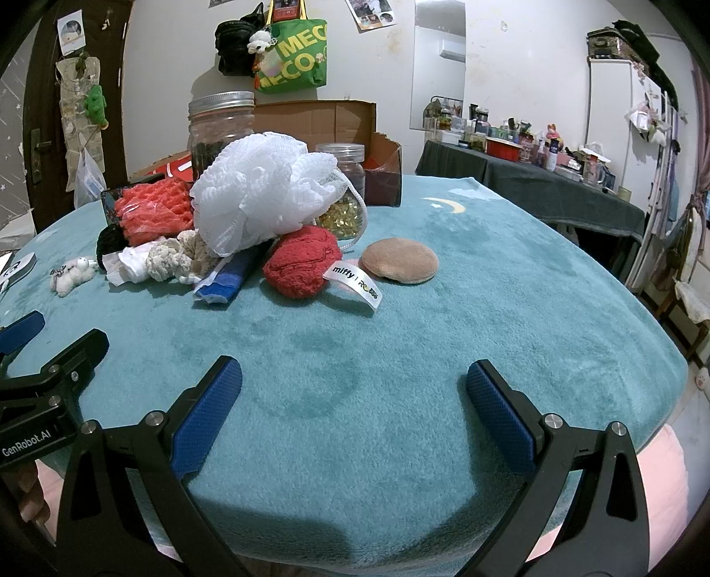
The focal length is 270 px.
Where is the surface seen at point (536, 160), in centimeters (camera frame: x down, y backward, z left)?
(-62.9, -107.1, -94.2)

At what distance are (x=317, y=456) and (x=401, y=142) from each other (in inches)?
58.39

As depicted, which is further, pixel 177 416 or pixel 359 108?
pixel 359 108

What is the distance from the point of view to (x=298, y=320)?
0.458 ft

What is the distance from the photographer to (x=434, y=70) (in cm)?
106.6

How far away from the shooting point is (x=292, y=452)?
80 millimetres

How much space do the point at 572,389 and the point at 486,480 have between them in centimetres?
6.9

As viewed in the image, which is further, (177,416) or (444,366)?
(444,366)

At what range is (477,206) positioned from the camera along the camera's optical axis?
0.342 meters

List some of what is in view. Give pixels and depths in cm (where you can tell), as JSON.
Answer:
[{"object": "white mesh bath pouf", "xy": [262, 191]}, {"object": "coral pouf", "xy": [151, 209], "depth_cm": 15.8}, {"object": "small white teddy", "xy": [71, 278]}, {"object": "tan round puff", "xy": [400, 266], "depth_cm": 17.6}]

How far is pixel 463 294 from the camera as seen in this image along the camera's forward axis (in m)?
0.163

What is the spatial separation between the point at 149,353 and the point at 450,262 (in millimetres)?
206

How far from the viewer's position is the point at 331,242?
0.522ft

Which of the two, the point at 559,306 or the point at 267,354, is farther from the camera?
the point at 559,306

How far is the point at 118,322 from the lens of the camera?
0.124m

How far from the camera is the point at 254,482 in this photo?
0.224 feet

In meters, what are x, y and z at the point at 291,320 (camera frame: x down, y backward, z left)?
(0.019, -0.139, 0.032)

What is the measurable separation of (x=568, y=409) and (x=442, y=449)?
0.067 meters
